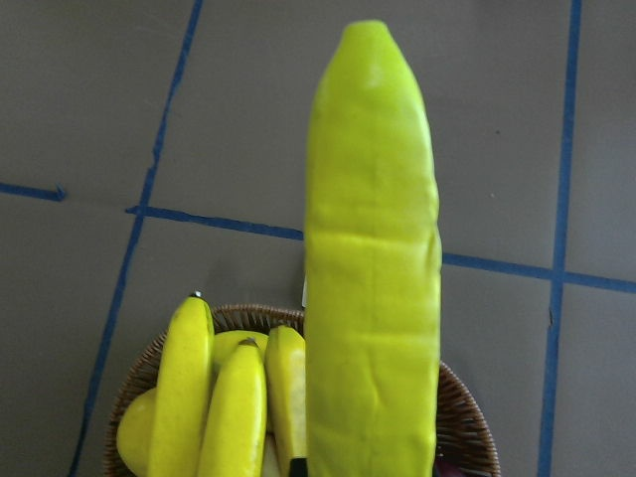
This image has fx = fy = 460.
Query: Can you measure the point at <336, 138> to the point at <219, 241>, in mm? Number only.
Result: 354
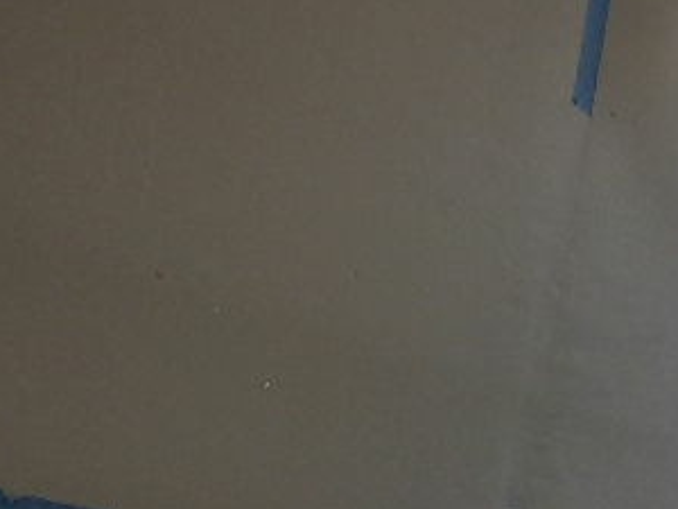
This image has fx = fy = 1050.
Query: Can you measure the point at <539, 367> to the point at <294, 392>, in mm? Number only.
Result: 98
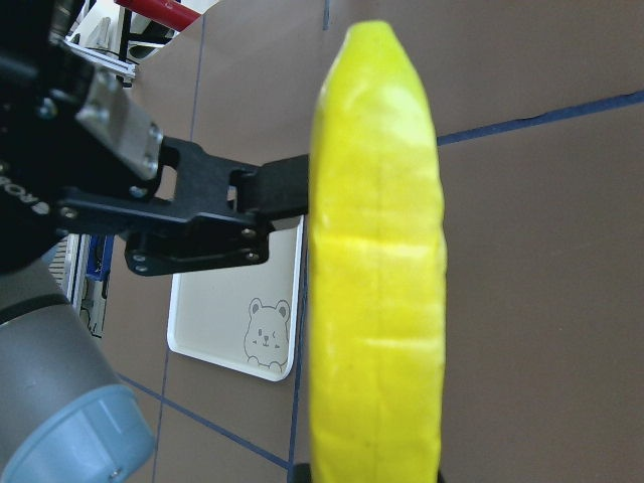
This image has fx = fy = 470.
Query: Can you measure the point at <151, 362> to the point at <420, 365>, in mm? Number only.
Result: 954
